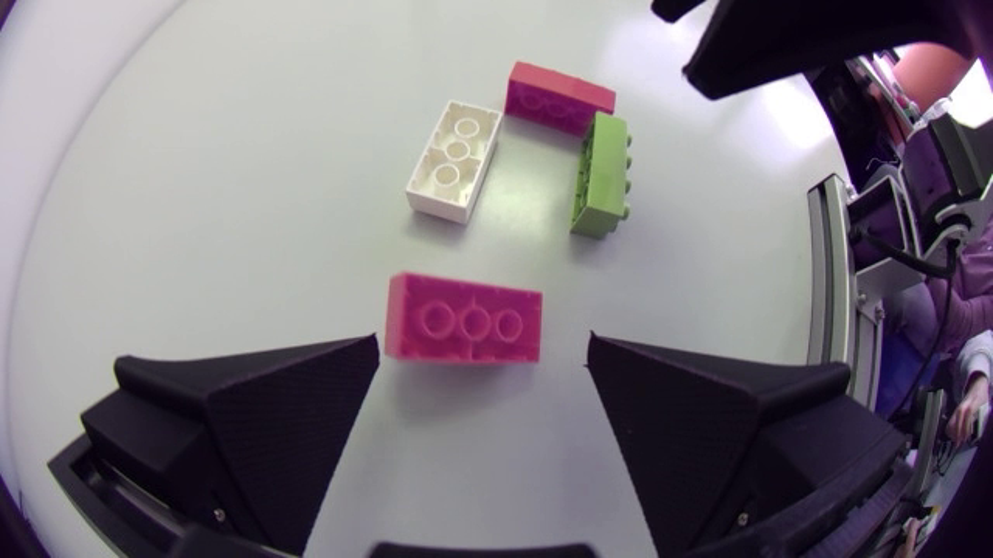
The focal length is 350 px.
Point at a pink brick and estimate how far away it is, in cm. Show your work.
Pixel: (464, 316)
Edges: (460, 362), (466, 283)
Span in the image = √((466 − 460)² + (362 − 283)²) = 79 px
Physical span ≈ 3.1 cm
Distance = focal length × physical span / span in the image = 350 × 3.1 / 79 = 13.7 cm
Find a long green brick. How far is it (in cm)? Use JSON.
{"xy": [599, 175], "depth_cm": 16.3}
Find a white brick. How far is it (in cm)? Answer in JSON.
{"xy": [452, 158], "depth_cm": 17.5}
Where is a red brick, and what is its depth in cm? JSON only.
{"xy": [560, 98], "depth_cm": 18.5}
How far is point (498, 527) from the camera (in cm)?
13.5
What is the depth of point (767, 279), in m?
0.182
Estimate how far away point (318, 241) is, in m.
0.180
